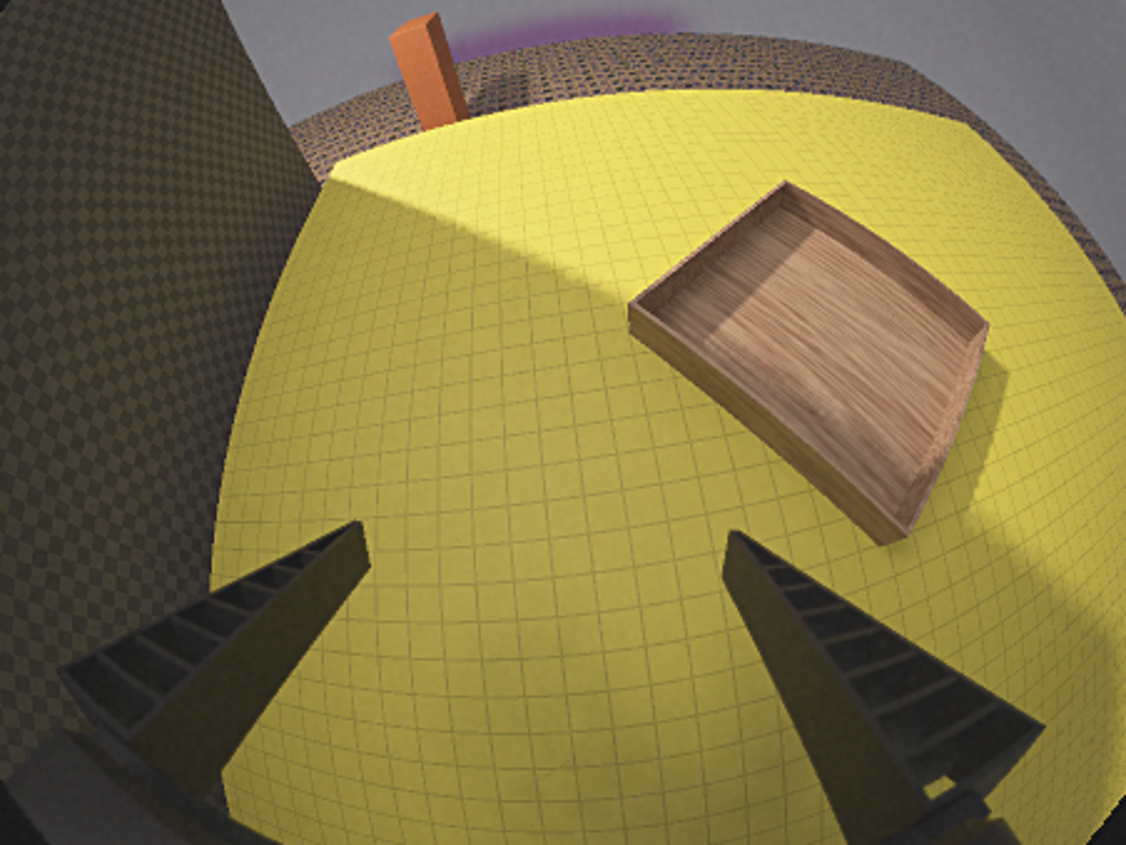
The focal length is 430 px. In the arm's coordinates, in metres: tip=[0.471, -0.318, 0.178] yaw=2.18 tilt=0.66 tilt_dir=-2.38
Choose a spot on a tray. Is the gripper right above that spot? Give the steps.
Tray: pixel (823, 350)
Where the gripper would land if lowered straight down: (576, 579)
Error right in the picture: about 0.159 m
Error up in the picture: about 0.128 m
Picture right, in the arm's axes = (cos(yaw), sin(yaw)) = (cos(2.18), sin(2.18)) = (-0.572, 0.820)
Picture up, in the arm's axes = (-sin(yaw), cos(yaw)) = (-0.820, -0.572)
Move = error right * picture right + error up * picture up = 0.159 * (-0.572, 0.820) + 0.128 * (-0.820, -0.572) = (-0.196, 0.057) m
Target = tip + move = (0.471, -0.318) + (-0.196, 0.057) = (0.275, -0.261) m
Length of the move = sqrt((-0.196)^2 + 0.057^2) = 0.204 m
Lined up (within 0.02 m)? 0.204 >= 0.02, so no
